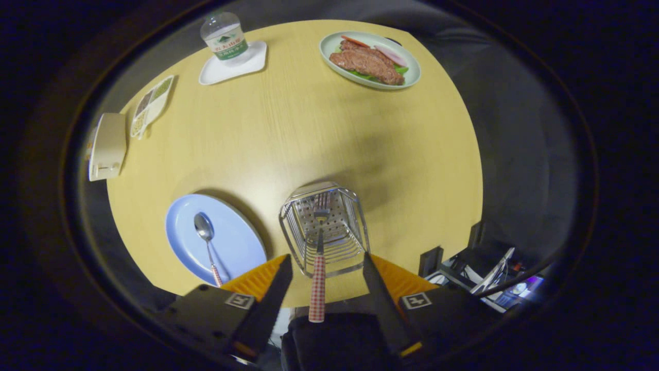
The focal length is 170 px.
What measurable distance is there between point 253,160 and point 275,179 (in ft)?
0.159

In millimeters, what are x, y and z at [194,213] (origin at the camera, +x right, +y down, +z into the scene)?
(-237, 40, 216)

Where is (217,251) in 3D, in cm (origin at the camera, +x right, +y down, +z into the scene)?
(-20.9, 12.2, 23.4)

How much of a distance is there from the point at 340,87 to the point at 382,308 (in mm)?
329

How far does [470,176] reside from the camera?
0.300m

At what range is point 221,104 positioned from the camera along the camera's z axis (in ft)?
0.669

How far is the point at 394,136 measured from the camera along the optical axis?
261 millimetres

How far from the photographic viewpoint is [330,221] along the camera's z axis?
244 millimetres

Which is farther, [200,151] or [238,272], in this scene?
[238,272]

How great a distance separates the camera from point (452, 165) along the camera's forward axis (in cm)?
29.1

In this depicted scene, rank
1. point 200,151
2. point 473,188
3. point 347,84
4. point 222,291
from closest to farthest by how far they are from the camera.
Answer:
1. point 222,291
2. point 200,151
3. point 347,84
4. point 473,188

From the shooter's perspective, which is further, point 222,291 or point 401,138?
point 401,138

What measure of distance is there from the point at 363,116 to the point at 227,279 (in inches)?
16.58

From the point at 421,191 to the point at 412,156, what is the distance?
7.7cm

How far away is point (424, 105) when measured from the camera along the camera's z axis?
262mm

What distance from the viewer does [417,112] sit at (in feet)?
0.859

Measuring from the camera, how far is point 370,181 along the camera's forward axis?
262 mm

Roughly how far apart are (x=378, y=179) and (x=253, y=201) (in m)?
0.200

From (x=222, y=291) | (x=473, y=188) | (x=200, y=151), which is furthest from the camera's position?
(x=473, y=188)

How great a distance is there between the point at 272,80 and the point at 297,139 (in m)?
0.140

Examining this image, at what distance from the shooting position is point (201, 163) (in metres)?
0.216

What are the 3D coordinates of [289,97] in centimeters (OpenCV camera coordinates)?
(-7.1, -17.6, 22.6)

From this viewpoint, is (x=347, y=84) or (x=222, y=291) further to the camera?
(x=347, y=84)
